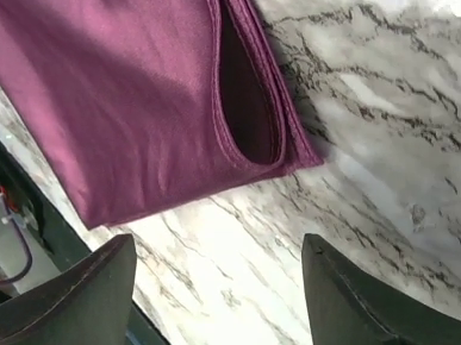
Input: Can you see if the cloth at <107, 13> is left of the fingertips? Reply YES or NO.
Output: YES.
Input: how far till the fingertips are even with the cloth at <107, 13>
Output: 103 millimetres.
